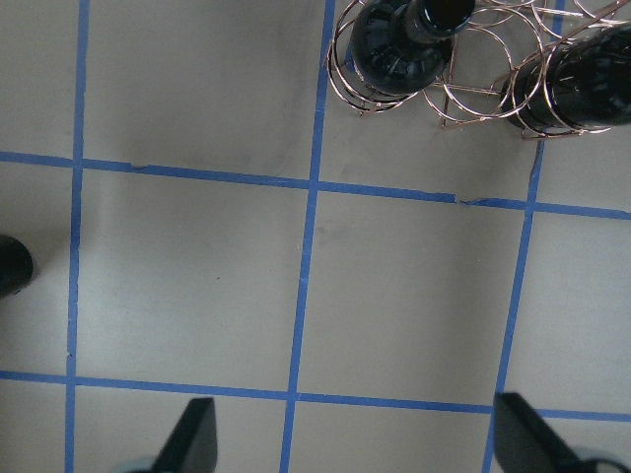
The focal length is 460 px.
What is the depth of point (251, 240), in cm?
48.7
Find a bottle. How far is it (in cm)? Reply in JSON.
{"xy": [401, 43], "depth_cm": 27.9}
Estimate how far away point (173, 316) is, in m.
0.495
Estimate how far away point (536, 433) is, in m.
0.118
